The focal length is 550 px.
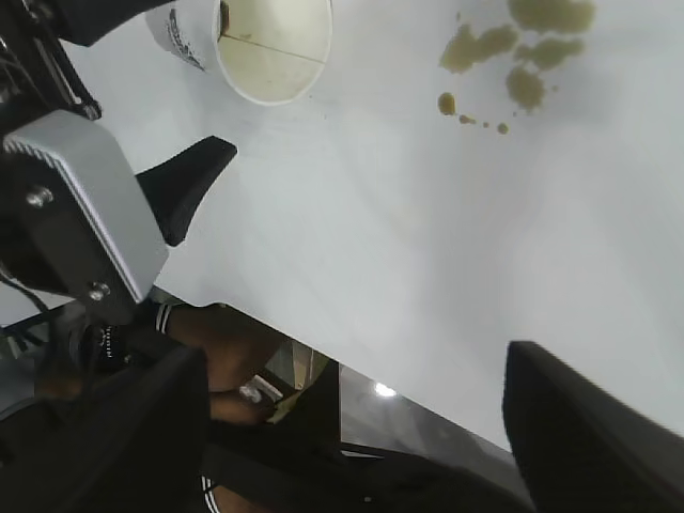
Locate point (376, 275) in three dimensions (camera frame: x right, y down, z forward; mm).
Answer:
(22, 21, 381)

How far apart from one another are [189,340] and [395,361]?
270 mm

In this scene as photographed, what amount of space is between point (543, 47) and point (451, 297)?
0.15 metres

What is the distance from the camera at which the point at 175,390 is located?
0.329ft

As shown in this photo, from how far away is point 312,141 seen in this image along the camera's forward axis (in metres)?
0.38

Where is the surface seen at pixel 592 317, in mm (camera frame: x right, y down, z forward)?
(135, 40, 301)

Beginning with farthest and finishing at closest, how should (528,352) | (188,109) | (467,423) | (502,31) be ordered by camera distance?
(188,109) > (467,423) > (502,31) > (528,352)

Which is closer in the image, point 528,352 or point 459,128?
point 528,352

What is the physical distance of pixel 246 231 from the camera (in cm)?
44.9

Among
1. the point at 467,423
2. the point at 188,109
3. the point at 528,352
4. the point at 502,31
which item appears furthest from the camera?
the point at 188,109

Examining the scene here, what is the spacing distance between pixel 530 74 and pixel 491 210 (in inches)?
3.00

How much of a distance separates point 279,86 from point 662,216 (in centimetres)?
24.9

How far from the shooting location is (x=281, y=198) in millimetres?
414

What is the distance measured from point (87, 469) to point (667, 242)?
0.27 meters

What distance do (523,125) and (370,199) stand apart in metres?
0.11

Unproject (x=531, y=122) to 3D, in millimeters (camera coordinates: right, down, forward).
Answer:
(98, -64, 289)

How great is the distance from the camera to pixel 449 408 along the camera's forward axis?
37.8 centimetres

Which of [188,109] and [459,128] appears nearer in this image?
[459,128]

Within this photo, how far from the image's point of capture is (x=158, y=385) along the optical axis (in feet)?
0.32

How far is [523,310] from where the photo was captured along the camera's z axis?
324 millimetres

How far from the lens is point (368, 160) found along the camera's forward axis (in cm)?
35.8

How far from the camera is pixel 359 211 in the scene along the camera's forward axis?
1.227ft
